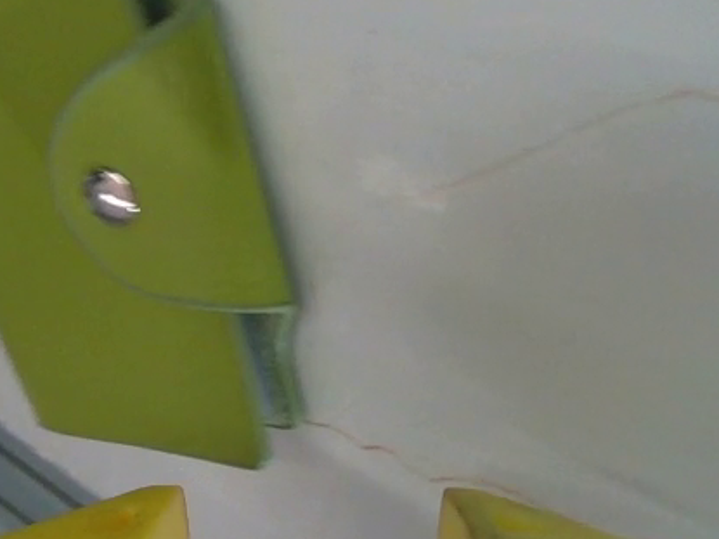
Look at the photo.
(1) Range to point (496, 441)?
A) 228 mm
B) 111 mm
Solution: B
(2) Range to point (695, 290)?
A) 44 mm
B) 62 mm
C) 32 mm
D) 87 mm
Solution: D
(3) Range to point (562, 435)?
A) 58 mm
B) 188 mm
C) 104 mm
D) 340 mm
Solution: C
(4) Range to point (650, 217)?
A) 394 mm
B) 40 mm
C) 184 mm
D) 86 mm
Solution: D
